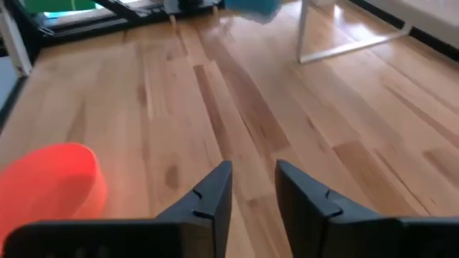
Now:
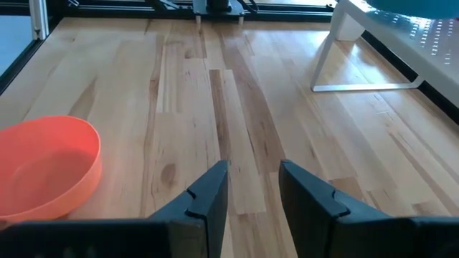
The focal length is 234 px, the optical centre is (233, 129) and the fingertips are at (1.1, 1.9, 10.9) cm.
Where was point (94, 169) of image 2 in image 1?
[97, 188]
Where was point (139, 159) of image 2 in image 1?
[140, 169]
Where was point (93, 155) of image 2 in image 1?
[93, 175]
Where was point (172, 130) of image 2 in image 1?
[167, 133]
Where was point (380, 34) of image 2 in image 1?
out of view
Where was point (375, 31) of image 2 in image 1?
out of view
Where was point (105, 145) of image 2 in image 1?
[105, 163]
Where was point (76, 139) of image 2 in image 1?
[75, 163]
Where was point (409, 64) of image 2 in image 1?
[393, 12]
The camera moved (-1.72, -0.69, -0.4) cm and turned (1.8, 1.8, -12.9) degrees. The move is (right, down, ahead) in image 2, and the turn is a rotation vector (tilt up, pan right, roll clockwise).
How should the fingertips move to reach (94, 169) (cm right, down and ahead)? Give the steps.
Match in image 1: (97, 188)
Lens distortion: small
Without the rotation = (97, 188) rotated by (-1.8, -1.8, 12.9) degrees = (75, 163)
Parallax in x = 75 - 94 = -19 px
Pixels from centre = 75 - 233 = -158 px
Depth = (focal length * move right - pixels from centre * move ahead) / parallax = (234 * (-1.72) - (-158) * (-0.4)) / (-19) = (-402.48 - 63.2) / (-19) = -465.68 / (-19) = 24.5 cm
Right of the camera = (x - centre x) * depth / focal length = (94 - 233) * 24.5 / 234 = -14.6 cm
Down from the camera = (y - centre y) * depth / focal length = (169 - 129) * 24.5 / 234 = 4.2 cm
Offset = (right, down, depth) - fingertips = (-14.6, 4.2, 24.5) - (1.1, 1.9, 10.9) = (-15.7, 2.3, 13.6) cm
Between the fingers? no
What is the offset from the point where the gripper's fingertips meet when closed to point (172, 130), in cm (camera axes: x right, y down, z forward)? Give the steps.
Match in image 1: (167, 133)
Lens distortion: small
Without the rotation = (167, 133) rotated by (-1.8, -1.8, 12.9) degrees = (159, 125)
Parallax in x = 159 - 172 = -13 px
Pixels from centre = 159 - 233 = -74 px
Depth = (focal length * move right - pixels from centre * move ahead) / parallax = (234 * (-1.72) - (-74) * (-0.4)) / (-13) = (-402.48 - 29.6) / (-13) = -432.08 / (-13) = 33.2 cm
Right of the camera = (x - centre x) * depth / focal length = (172 - 233) * 33.2 / 234 = -8.7 cm
Down from the camera = (y - centre y) * depth / focal length = (130 - 129) * 33.2 / 234 = 0.1 cm
Offset = (right, down, depth) - fingertips = (-8.7, 0.1, 33.2) - (1.1, 1.9, 10.9) = (-9.8, -1.8, 22.3) cm
Between the fingers? no
